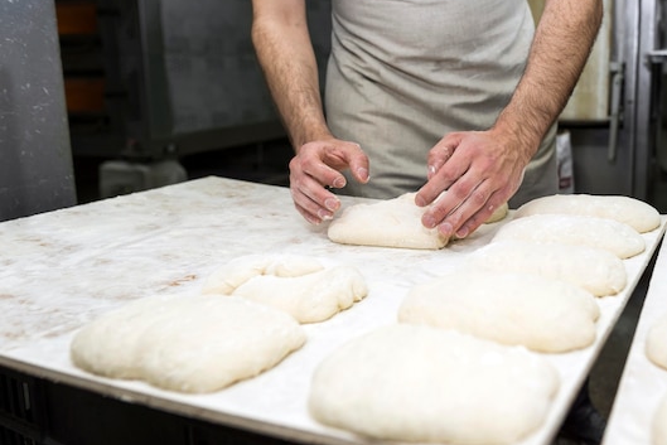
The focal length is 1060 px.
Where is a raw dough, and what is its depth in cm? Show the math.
Position in the image: (433, 387)
Edges: (312, 385), (554, 392)
Size in pixels = sqrt((554 - 312)^2 + (392 - 385)^2) = 242 px
Physical size: about 25.0 cm
Depth = focal length * physical size / size in pixels = 1060 * 25.0 / 242 = 109.5 cm
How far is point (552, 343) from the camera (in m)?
1.203
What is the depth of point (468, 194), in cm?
152.1
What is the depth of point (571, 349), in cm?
120.9
